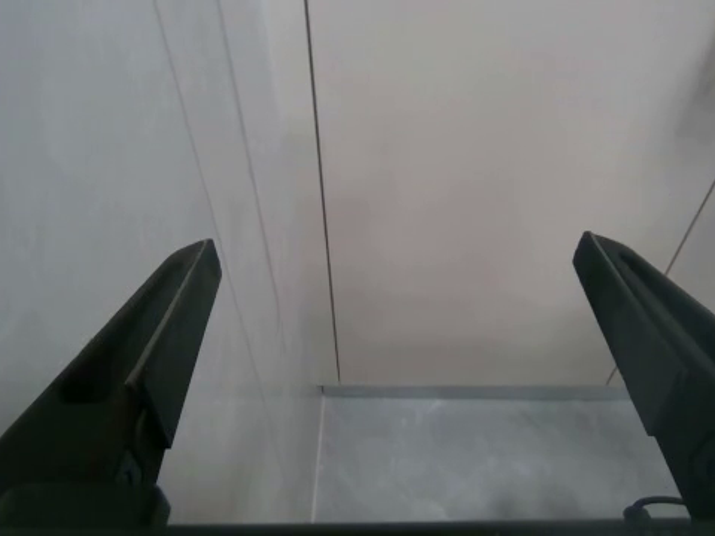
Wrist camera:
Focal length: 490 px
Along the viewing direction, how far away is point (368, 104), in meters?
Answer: 0.450 meters
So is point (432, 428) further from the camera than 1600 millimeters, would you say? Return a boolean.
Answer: false
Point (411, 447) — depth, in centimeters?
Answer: 77.7 centimeters
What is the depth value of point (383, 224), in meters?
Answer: 0.543 meters
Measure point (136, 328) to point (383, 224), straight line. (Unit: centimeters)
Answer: 46.0 centimeters
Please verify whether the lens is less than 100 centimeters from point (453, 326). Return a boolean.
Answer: true
